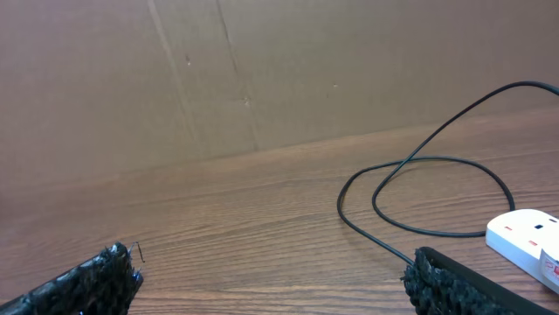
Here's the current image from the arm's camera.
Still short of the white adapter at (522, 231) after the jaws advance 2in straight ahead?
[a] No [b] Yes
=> [b]
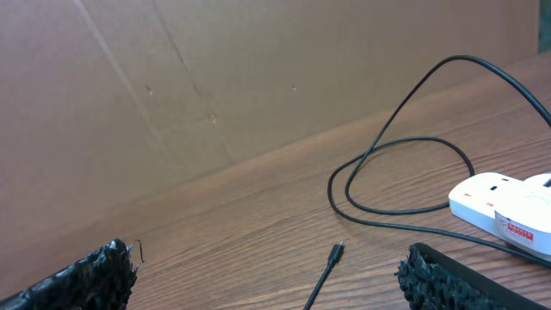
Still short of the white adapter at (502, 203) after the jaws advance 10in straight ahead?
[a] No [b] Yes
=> [a]
